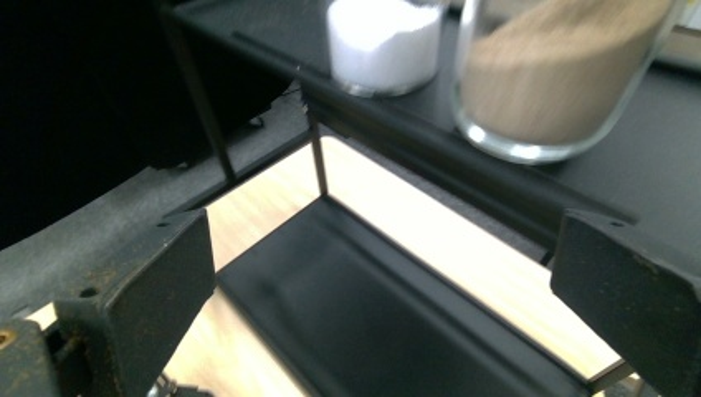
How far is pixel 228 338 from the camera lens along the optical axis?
40.6 centimetres

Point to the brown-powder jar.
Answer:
[562, 75]

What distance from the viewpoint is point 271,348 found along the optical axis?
39.1cm

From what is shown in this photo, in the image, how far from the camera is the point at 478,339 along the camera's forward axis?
1.265 ft

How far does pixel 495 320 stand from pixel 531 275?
0.086 metres

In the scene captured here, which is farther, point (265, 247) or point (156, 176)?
point (156, 176)

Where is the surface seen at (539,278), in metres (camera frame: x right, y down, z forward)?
(0.233, 0.099, 0.439)

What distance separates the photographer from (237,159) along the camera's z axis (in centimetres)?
149.3

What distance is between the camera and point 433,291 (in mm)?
427

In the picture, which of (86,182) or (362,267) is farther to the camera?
(86,182)

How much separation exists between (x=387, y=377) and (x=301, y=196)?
0.945ft

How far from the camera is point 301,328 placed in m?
0.402

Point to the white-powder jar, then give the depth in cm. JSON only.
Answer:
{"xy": [384, 42], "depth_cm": 23.1}

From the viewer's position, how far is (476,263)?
45.7 centimetres

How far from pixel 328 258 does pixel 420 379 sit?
0.177 meters

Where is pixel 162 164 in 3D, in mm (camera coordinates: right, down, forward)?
(-707, -127, 1354)

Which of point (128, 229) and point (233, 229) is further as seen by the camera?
point (128, 229)

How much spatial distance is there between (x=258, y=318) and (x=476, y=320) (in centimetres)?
24.7

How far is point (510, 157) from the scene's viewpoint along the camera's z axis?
21.1cm
